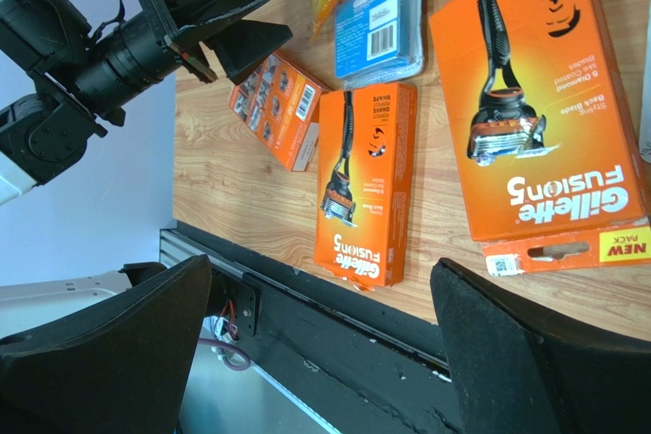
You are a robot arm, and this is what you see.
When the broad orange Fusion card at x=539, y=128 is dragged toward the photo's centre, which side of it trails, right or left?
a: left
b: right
b: right
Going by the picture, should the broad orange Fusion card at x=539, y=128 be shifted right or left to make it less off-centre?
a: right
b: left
b: left
